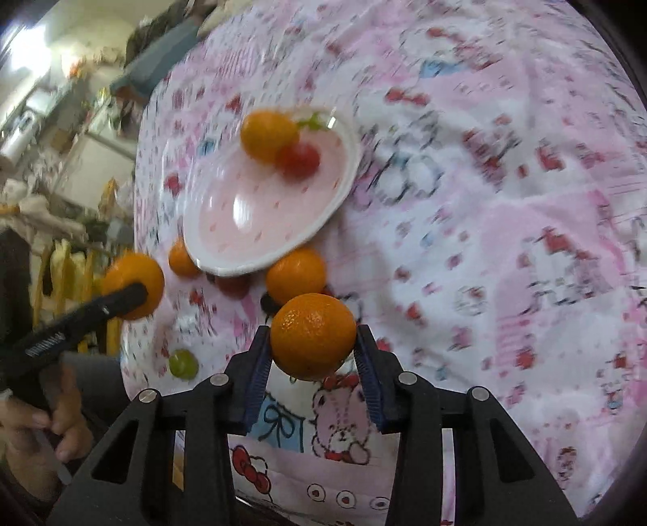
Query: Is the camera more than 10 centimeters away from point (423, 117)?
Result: Yep
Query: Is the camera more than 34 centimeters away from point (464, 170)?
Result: Nope
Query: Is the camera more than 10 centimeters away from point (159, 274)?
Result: Yep
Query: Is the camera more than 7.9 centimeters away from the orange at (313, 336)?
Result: Yep
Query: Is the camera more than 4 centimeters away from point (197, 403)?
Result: Yep
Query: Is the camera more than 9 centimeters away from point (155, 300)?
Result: Yep
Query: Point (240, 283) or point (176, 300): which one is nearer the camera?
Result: Point (240, 283)
